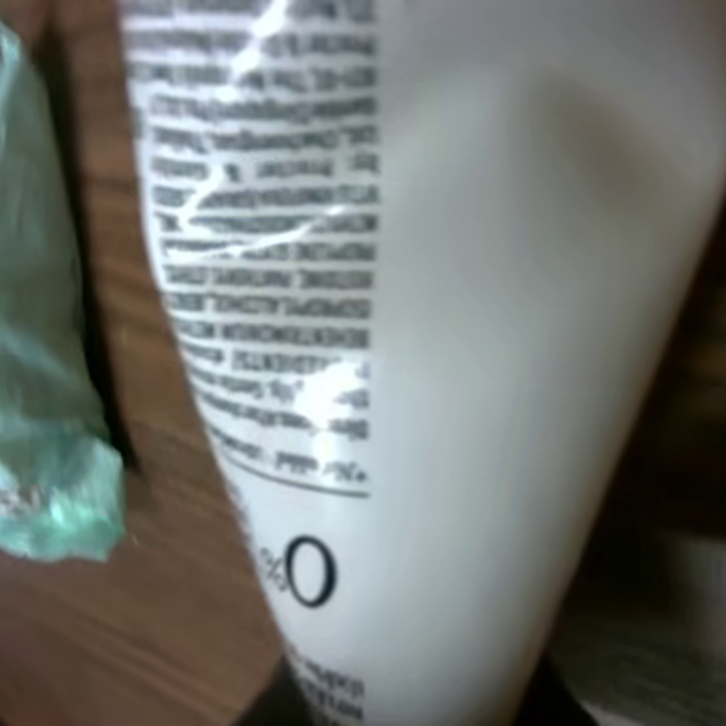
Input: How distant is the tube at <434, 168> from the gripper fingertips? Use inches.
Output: 2.7 inches from the fingertips.
